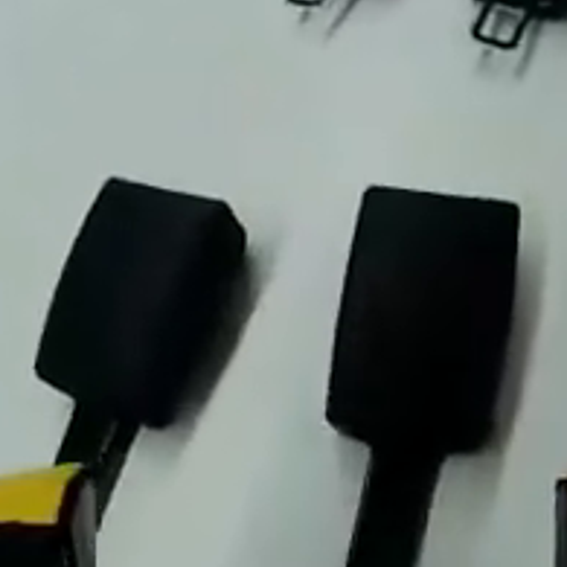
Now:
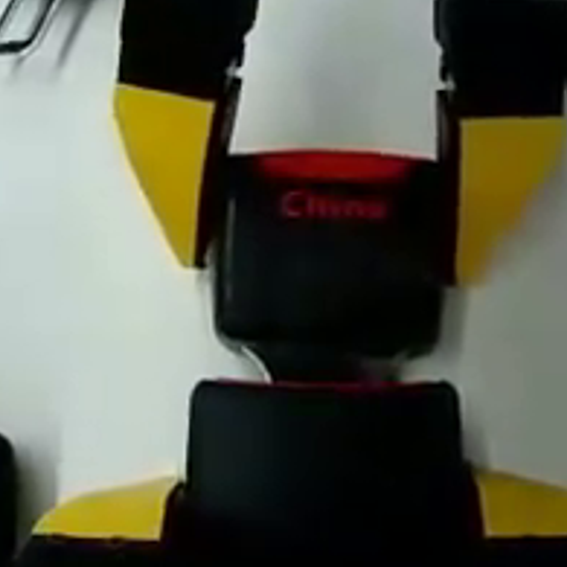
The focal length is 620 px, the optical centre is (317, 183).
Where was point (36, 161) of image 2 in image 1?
[306, 80]
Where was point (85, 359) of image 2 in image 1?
[312, 209]
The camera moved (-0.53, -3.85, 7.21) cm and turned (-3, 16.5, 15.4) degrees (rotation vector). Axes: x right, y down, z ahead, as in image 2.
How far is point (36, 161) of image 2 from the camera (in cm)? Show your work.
Match in image 1: (306, 80)
Lens distortion: too large to triangulate
Depth by eye ≈ 17.7 cm
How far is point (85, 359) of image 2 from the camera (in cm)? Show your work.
Match in image 1: (312, 209)
Lens distortion: too large to triangulate
Depth by eye ≈ 14.6 cm
